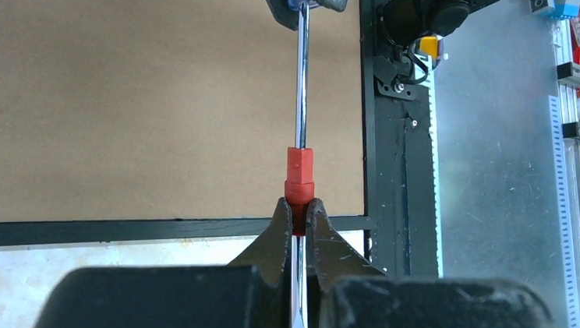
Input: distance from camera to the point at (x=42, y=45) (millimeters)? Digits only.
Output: 265
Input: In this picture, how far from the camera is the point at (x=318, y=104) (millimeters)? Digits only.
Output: 382
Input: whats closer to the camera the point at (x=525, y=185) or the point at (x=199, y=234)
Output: point at (x=199, y=234)
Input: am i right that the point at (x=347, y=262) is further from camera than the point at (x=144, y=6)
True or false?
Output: false
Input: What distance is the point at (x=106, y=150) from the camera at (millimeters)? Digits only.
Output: 277
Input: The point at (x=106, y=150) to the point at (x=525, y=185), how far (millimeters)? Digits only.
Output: 641
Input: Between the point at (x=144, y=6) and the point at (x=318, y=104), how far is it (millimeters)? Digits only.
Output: 195
